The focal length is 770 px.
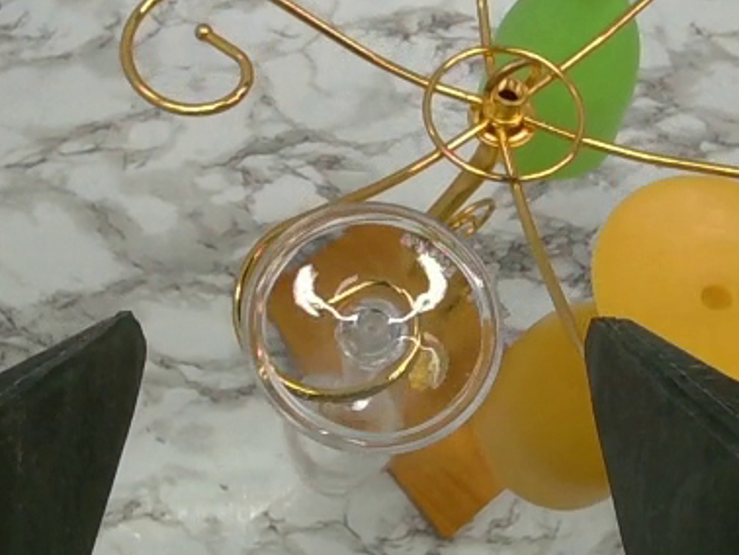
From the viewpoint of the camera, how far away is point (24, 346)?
1.811ft

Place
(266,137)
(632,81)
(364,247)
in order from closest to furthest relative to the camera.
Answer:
(364,247), (632,81), (266,137)

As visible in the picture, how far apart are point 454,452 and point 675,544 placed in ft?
1.381

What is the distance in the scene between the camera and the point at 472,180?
296 mm

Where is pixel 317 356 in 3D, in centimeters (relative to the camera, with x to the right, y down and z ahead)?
(-1.4, 2.1, 20.6)

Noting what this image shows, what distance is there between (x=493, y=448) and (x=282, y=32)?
18.07 inches

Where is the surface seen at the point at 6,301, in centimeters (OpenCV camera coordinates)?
(-26.2, 1.7, 56.4)

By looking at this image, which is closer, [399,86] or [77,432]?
[77,432]

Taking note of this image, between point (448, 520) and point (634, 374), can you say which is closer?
point (634, 374)

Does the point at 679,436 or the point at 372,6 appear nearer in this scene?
the point at 679,436

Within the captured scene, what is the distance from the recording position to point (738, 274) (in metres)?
0.217

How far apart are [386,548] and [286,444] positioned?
96 mm

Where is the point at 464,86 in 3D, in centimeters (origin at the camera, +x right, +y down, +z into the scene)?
(8.2, -16.5, 65.3)

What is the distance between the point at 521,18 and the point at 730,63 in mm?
416

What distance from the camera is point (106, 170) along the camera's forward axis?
60.7 cm

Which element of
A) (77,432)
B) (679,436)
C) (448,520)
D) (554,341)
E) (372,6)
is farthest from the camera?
(372,6)

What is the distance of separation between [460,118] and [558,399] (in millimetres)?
395

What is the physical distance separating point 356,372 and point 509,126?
10.8 centimetres

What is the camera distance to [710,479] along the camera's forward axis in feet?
0.302

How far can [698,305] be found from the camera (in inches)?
8.39

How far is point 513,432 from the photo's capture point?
316 millimetres

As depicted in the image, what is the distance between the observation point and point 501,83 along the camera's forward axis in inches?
9.94

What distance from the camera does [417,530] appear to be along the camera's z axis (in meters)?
0.517
